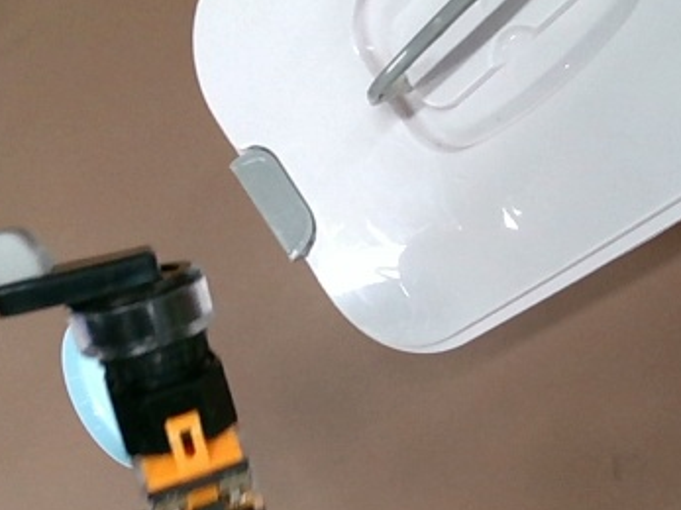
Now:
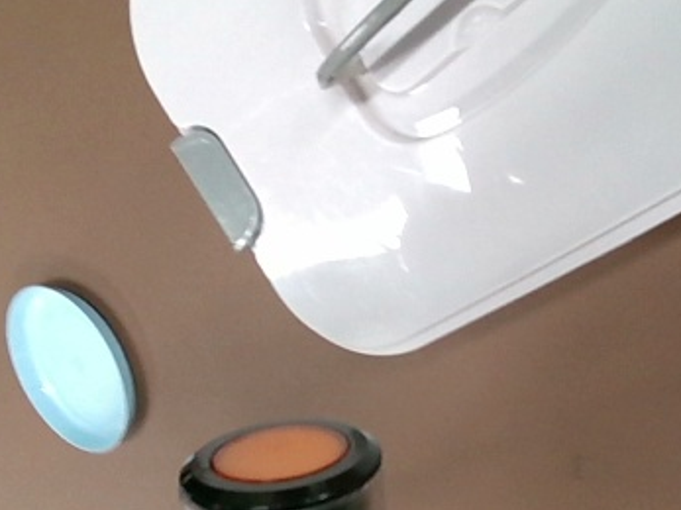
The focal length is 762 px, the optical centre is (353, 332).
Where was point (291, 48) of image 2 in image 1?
[342, 71]
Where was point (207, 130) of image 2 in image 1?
[264, 149]
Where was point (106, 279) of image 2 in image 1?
hidden
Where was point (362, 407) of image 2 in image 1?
[404, 416]
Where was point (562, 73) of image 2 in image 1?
[591, 83]
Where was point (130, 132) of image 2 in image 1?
[181, 162]
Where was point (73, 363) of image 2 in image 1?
hidden
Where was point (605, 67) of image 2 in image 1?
[630, 76]
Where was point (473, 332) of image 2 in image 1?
[512, 339]
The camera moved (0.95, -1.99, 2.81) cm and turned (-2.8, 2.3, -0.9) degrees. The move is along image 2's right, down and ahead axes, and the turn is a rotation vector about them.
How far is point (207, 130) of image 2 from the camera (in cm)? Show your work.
Match in image 1: (264, 149)
Lens distortion: small
Without the rotation = (264, 149) rotated by (2.8, -2.3, 0.9) degrees = (235, 106)
Disparity in x = 235 - 207 = 28 px
Pixels from centre = 235 - 353 = -118 px
Depth = (focal length × move right - pixels from centre × move ahead) / disparity = (762 × 0.95 - (-118) × 2.81) / 28 = (723.9 - (-331.58)) / 28 = 1055.48 / 28 = 37.7 cm
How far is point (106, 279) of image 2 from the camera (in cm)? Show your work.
Match in image 1: hidden, so can't triangulate
Depth by eye ≈ 72.1 cm
